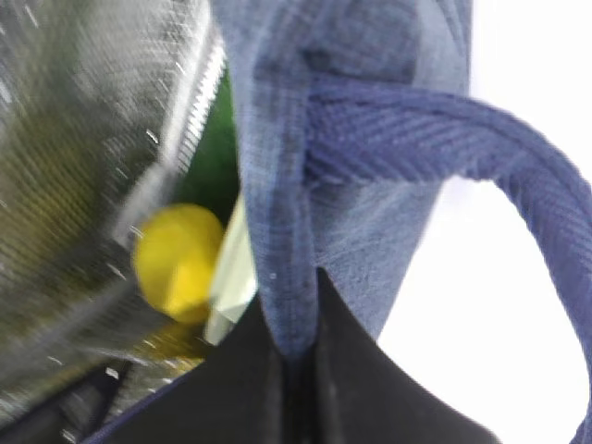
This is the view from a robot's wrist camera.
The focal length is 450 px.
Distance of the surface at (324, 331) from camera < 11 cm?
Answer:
yes
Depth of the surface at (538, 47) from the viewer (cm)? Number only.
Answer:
19.0
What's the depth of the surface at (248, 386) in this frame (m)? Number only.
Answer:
0.070
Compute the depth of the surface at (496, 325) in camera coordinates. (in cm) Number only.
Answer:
21.8
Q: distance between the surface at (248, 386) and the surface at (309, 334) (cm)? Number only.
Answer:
1.9
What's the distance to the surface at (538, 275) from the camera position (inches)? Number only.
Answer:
8.0
